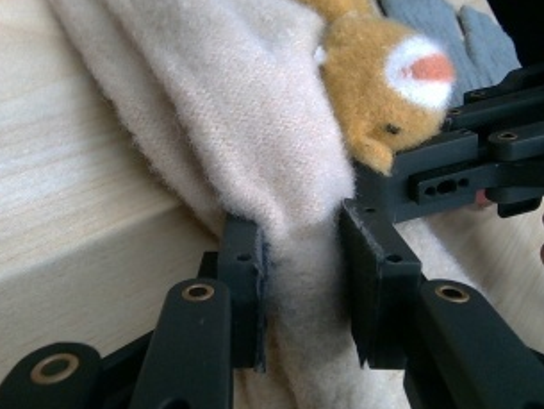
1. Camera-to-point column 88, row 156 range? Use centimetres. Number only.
10.3
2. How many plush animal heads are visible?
There is one plush animal head visible.
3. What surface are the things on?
They are on a light wooden surface.
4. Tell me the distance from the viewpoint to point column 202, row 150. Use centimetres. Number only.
8.7
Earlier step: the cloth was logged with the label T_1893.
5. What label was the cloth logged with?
The cloth was logged with the label T_1893.
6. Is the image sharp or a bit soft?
A bit soft and grainy.
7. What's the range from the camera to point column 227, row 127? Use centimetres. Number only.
8.6
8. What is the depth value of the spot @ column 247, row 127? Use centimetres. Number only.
8.6
